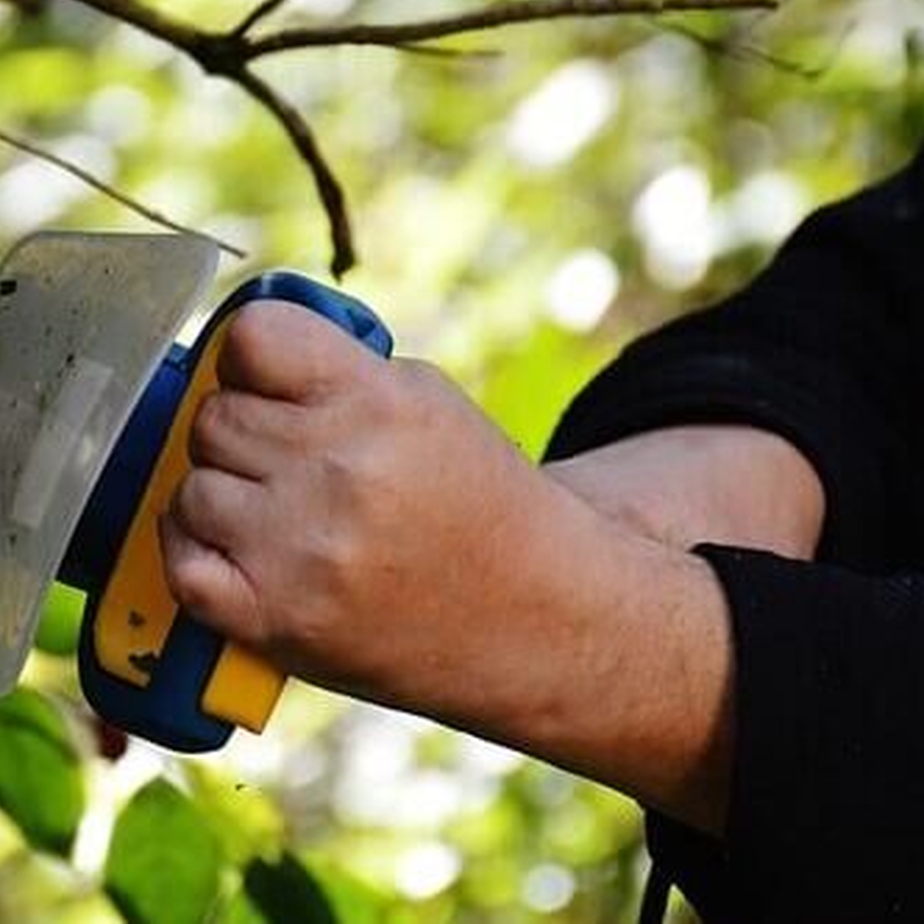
Of the blue handle grip at (118, 507) and the thin branch at (507, 18), which lies nearer to the camera? Tell me briefly.
=> The blue handle grip, by the look of it.
I want to know how far the yellow handle at (148, 588) is from the camera. Tell me briefly.
=> About 4.4 feet.
Compared with the point at (894, 263), is the point at (585, 736) farther from the camera?
=> no
What's the straight distance from the white plastic blade guard at (32, 429) over to the thin branch at (507, 18)? Tell me briefly.
=> Just about 1.1 feet.
For the log: distance between the yellow handle at (148, 588) and the blue handle grip at (118, 507)? Tell me briefly.
=> Straight line: 0.1 feet.
Is the white plastic blade guard at (32, 429) less than 2 feet from the camera?
=> no
Looking at this photo, what's the depth of the point at (324, 449)? Tell me briefly.
=> The depth is 4.3 feet.
